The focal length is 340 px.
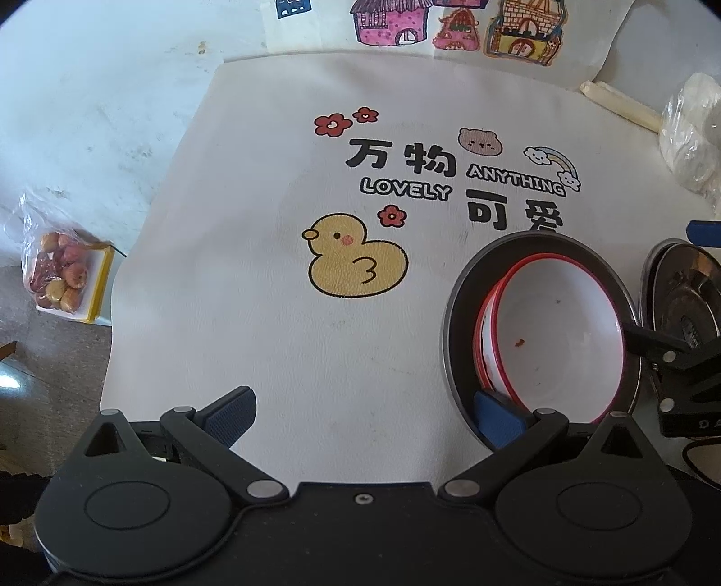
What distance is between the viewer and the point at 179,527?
0.04 metres

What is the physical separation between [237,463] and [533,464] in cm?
6.9

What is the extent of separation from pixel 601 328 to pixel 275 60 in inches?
15.39

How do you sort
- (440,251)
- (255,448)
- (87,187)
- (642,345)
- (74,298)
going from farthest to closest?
(74,298)
(87,187)
(440,251)
(255,448)
(642,345)

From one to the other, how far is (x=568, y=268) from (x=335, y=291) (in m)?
0.14

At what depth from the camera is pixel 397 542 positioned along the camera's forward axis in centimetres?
4.4

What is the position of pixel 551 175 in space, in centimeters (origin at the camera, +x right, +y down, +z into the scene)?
(16.1, -11.6, 24.1)

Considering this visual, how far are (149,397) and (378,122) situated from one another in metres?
0.28

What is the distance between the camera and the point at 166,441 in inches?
3.15

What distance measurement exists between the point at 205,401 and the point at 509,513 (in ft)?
0.64

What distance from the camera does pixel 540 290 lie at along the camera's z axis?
162 mm

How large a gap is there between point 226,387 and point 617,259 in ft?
1.01

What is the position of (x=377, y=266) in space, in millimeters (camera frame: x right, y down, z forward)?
(9, -28, 218)

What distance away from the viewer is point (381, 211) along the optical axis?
0.23 m

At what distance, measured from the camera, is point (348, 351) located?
0.663ft

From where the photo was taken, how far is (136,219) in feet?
2.17

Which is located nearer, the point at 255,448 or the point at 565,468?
the point at 565,468

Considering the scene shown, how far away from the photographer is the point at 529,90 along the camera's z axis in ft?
0.90

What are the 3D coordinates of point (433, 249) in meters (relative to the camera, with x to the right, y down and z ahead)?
(0.047, -0.041, 0.221)

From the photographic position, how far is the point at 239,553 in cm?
4.0

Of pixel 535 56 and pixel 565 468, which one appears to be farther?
pixel 535 56

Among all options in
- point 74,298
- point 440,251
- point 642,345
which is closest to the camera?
point 642,345
